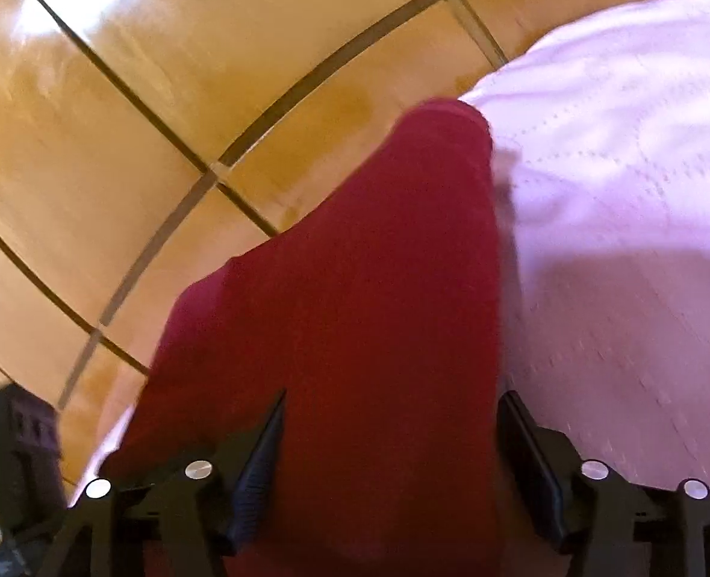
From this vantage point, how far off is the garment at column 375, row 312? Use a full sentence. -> Relative to the camera, the garment at column 375, row 312 sits at a depth of 0.114 meters.
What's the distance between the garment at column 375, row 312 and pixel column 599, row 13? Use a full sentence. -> The 3D distance between the garment at column 375, row 312 and pixel column 599, row 13 comes to 0.518 meters.
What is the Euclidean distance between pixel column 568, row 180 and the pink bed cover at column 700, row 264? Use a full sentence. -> The 3D distance between pixel column 568, row 180 and the pink bed cover at column 700, row 264 comes to 0.102 meters.
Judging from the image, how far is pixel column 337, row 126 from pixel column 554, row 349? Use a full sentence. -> The estimated distance from pixel column 554, row 349 to pixel column 337, row 126 is 0.406 meters.
